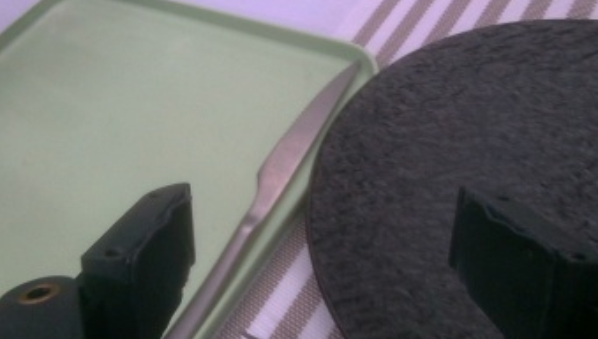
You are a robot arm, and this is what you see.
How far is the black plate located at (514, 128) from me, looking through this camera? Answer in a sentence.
Measured from the camera, the black plate located at (514, 128) is 19.1 centimetres away.
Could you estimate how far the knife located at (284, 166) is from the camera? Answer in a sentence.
Looking through the camera, the knife located at (284, 166) is about 21.5 centimetres away.
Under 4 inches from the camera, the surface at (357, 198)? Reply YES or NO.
NO
